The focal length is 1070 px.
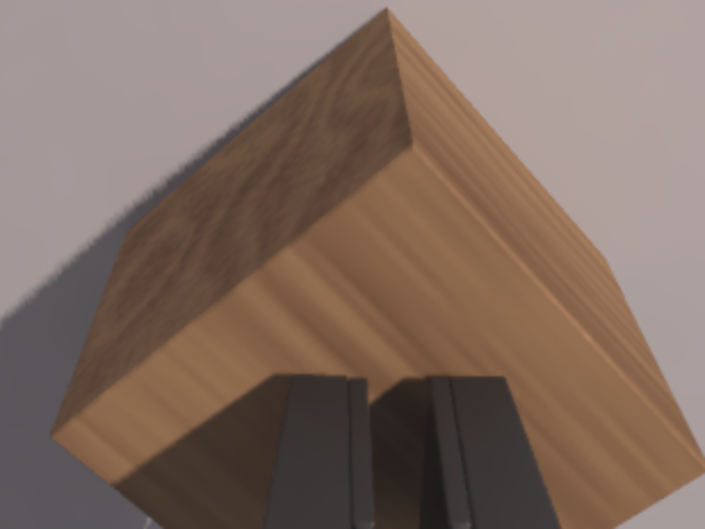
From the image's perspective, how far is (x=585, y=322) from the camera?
0.122 meters

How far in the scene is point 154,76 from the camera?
0.159m

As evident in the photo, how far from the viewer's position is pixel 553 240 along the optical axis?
0.141m

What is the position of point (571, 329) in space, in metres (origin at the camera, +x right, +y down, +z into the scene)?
(0.024, 0.007, 0.117)

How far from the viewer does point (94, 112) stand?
0.162 metres

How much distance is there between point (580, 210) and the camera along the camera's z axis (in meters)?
0.171

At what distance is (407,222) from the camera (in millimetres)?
111

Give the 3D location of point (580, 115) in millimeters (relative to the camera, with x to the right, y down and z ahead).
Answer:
(34, -23, 164)

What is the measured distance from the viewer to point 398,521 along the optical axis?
5.10 inches

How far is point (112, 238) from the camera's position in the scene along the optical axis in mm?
172
